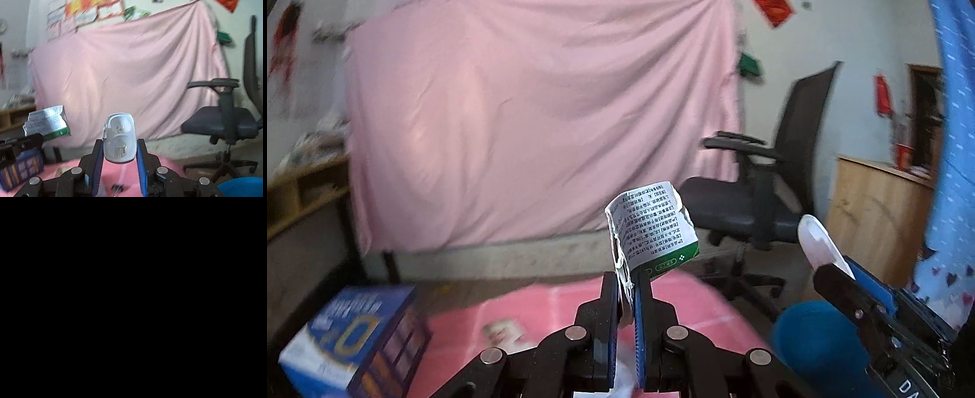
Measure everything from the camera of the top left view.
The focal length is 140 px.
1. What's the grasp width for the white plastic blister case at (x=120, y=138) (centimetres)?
It measures about 2.8cm.
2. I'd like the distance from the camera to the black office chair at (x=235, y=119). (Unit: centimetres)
41.3cm or so.
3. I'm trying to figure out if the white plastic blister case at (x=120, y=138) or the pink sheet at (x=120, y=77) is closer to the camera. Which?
Going with the white plastic blister case.
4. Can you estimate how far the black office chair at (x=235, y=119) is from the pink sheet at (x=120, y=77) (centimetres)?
approx 94.1cm
